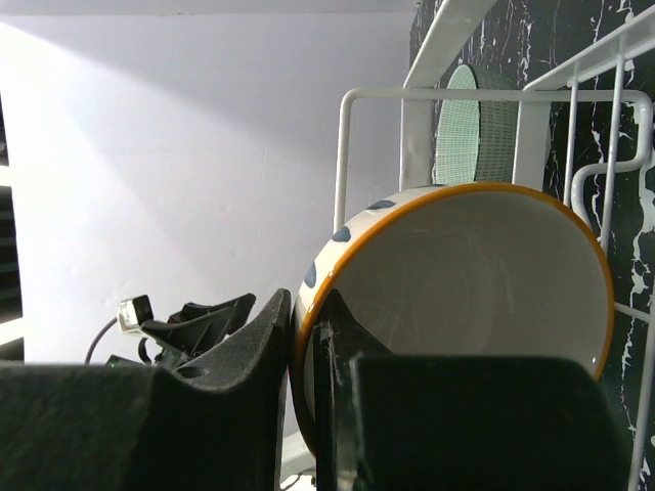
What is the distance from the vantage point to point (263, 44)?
882 millimetres

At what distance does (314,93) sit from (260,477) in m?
0.90

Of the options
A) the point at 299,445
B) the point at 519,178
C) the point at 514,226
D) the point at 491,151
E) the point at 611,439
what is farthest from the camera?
the point at 299,445

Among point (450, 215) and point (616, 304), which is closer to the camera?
point (450, 215)

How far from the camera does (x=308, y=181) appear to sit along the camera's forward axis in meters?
0.92

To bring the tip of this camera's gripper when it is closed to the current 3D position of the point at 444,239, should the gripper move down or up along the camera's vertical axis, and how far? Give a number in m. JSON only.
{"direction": "up", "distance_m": 0.021}

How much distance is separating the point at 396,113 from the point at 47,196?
0.84 meters

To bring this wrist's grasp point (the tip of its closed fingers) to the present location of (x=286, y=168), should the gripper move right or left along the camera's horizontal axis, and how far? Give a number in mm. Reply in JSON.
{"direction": "left", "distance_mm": 88}

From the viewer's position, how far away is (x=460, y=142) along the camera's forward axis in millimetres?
328

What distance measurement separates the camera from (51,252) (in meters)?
0.97

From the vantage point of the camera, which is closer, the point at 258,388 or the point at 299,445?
the point at 258,388

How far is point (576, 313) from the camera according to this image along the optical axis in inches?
5.99

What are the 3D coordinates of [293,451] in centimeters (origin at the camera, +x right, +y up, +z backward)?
(-6.1, -35.1, -69.4)

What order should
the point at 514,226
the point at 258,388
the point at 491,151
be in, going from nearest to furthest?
1. the point at 258,388
2. the point at 514,226
3. the point at 491,151

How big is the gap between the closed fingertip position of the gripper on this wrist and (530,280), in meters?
0.09

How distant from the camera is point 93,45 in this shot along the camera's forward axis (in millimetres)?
901

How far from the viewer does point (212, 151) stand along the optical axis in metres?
0.92

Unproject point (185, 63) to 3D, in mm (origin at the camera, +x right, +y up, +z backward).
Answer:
(-320, 416, -897)

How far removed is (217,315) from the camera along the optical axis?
1.711 ft

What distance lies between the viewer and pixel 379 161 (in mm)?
901

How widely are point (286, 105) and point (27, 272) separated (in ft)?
2.47

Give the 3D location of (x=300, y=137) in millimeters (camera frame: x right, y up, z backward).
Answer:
(-63, 251, -904)

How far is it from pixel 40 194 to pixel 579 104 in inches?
43.37

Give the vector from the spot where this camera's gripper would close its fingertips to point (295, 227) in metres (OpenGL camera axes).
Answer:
(-0.068, 0.067, -0.781)

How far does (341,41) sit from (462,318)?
84.9cm

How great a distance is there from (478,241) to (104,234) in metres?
0.99

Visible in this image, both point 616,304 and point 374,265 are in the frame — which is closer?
point 374,265
